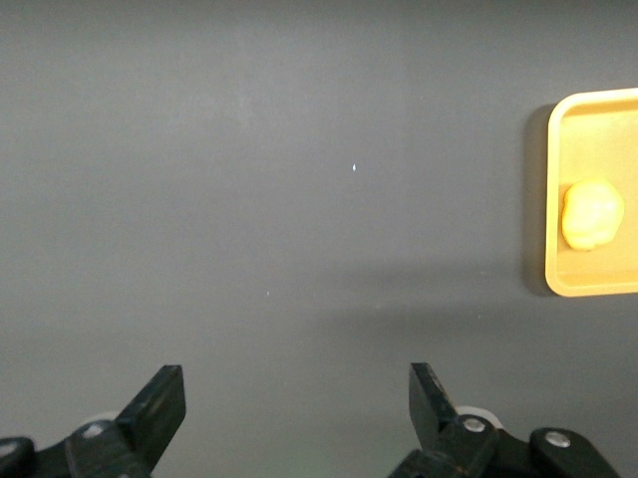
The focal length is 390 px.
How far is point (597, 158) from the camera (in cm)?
51.1
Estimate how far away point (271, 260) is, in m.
0.548
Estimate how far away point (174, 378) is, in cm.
14.1
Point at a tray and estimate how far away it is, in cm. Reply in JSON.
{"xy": [592, 136], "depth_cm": 50.6}
